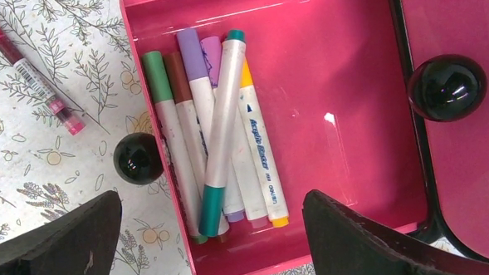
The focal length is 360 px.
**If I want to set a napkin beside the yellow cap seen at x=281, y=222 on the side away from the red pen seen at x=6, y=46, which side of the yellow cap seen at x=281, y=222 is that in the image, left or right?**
right

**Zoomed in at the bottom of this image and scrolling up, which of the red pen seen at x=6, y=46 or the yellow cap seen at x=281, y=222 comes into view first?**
the yellow cap

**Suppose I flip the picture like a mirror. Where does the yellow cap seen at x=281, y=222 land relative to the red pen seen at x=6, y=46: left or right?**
left

